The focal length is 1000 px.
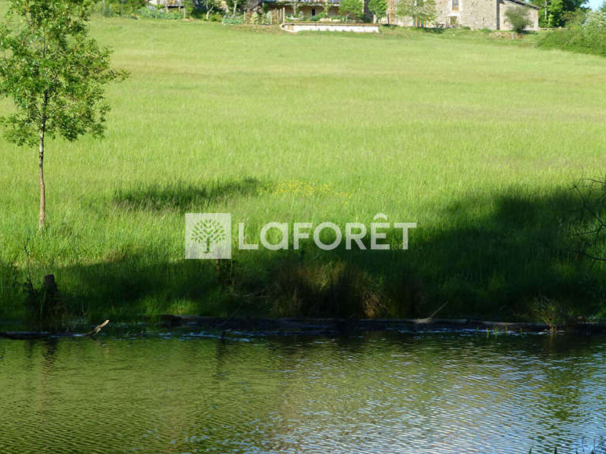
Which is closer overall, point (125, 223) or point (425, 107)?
point (125, 223)

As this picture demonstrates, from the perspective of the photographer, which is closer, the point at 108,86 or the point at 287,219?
the point at 287,219

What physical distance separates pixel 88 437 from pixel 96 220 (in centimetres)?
867

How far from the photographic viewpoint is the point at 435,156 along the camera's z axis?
23.6m

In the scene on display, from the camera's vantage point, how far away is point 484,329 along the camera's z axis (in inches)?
442

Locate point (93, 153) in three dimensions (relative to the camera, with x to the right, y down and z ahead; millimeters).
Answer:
(-5018, -1776, 23866)

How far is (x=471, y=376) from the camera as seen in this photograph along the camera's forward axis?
347 inches

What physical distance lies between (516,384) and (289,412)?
214cm

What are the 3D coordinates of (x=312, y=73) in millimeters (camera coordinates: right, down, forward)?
(456, -7430, 48317)

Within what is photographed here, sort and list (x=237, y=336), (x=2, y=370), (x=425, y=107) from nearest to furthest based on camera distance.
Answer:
(x=2, y=370)
(x=237, y=336)
(x=425, y=107)

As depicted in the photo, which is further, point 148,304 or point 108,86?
point 108,86

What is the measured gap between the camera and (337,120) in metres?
30.6

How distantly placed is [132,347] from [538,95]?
34739 millimetres

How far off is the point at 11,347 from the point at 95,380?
5.96 feet

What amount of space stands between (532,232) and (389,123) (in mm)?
16172

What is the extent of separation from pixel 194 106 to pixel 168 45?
28496 mm

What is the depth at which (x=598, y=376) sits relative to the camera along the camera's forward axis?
8.84 meters

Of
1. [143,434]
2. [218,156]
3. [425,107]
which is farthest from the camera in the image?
[425,107]

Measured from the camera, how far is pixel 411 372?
896cm

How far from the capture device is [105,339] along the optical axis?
10.5m

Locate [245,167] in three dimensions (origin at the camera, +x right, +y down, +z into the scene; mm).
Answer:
(-1243, -1285, 21619)

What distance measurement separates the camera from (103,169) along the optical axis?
21.5 meters

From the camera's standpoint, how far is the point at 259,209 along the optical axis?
16049mm
